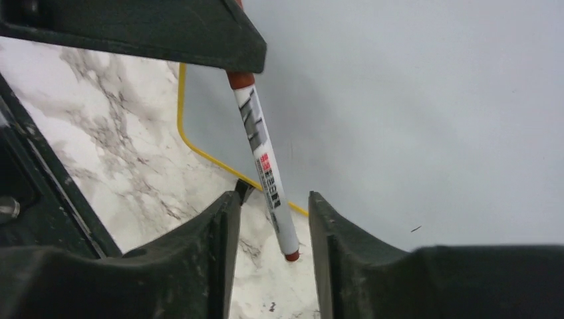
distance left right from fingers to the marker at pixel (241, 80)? To line the gripper up with the marker at pixel (241, 80), it needs to move 1.2 cm left.
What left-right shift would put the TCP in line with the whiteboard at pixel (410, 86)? The TCP must translate sideways to align with the whiteboard at pixel (410, 86), by 8.5 cm right.
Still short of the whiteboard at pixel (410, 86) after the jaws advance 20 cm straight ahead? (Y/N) N.
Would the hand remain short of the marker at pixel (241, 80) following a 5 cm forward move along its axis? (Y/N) N.
